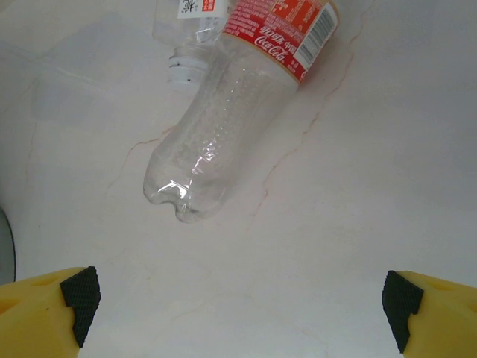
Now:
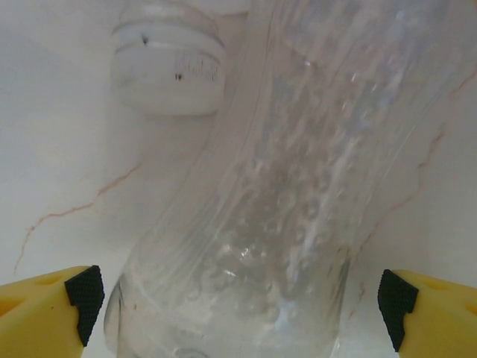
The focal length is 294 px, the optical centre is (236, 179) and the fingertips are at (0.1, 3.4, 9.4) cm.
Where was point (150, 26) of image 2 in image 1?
[181, 58]
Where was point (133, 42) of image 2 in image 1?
[174, 64]
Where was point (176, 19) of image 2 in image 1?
[190, 56]
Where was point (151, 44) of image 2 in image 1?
[180, 66]
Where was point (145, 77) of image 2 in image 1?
[176, 80]
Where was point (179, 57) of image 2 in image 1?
[190, 71]
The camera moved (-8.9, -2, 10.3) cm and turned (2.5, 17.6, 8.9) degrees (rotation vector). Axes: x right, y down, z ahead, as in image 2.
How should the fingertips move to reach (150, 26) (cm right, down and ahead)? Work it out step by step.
Same point in image 1: (181, 58)
Lens distortion: small
With the camera's turn undone = (181, 58) rotated by (-2.5, -17.6, -8.9) degrees = (61, 77)
Parallax in x = 61 - 150 = -89 px
Pixels from centre = 61 - 236 = -175 px
Depth = (focal length * move right - pixels from centre * move ahead) / parallax = (294 * (-8.9) - (-175) * 10.3) / (-89) = (-2616.6 - (-1802.5)) / (-89) = -814.1 / (-89) = 9.1 cm
Right of the camera = (x - centre x) * depth / focal length = (150 - 236) * 9.1 / 294 = -2.7 cm
Down from the camera = (y - centre y) * depth / focal length = (26 - 179) * 9.1 / 294 = -4.7 cm
From the fingertips = (right, down, depth) - fingertips = (-2.7, -4.7, 9.1) - (0.1, 3.4, 9.4) = (-2.8, -8.1, -0.3) cm
Between the fingers? no
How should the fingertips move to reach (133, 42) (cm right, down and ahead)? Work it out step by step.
Same point in image 1: (174, 64)
Lens distortion: small
With the camera's turn undone = (174, 64) rotated by (-2.5, -17.6, -8.9) degrees = (53, 84)
Parallax in x = 53 - 133 = -80 px
Pixels from centre = 53 - 236 = -183 px
Depth = (focal length * move right - pixels from centre * move ahead) / parallax = (294 * (-8.9) - (-183) * 10.3) / (-80) = (-2616.6 - (-1884.9)) / (-80) = -731.7 / (-80) = 9.1 cm
Right of the camera = (x - centre x) * depth / focal length = (133 - 236) * 9.1 / 294 = -3.2 cm
Down from the camera = (y - centre y) * depth / focal length = (42 - 179) * 9.1 / 294 = -4.2 cm
From the fingertips = (right, down, depth) - fingertips = (-3.2, -4.2, 9.1) - (0.1, 3.4, 9.4) = (-3.3, -7.6, -0.3) cm
Between the fingers? no
